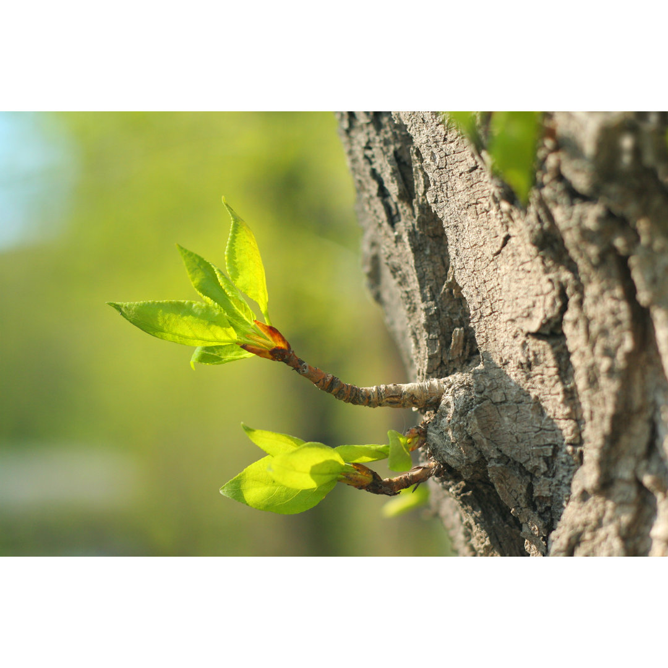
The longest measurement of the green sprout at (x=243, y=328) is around 0.099 meters.
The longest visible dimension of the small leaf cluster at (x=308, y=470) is 0.055 meters.
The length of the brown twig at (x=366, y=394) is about 0.053 meters.
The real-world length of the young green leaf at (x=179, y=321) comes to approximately 0.037 meters.
